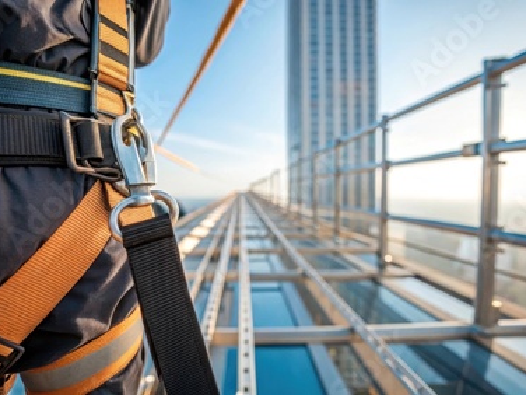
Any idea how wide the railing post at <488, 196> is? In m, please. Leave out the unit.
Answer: 0.06
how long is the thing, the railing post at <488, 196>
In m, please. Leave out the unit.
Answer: 1.15
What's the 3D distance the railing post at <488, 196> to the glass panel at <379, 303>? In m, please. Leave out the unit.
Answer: 0.77
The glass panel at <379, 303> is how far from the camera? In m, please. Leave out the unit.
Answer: 2.07
